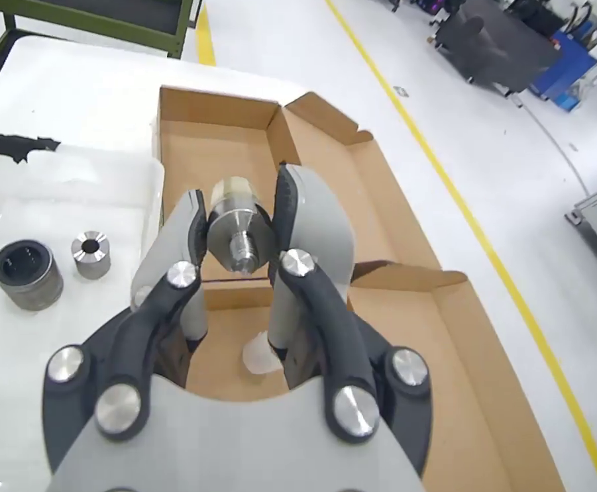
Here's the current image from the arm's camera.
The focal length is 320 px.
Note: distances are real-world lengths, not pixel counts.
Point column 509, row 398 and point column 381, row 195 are 35.8 centimetres apart.
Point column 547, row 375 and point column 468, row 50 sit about 282.1 centimetres from each other.
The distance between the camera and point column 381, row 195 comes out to 62.8 centimetres.
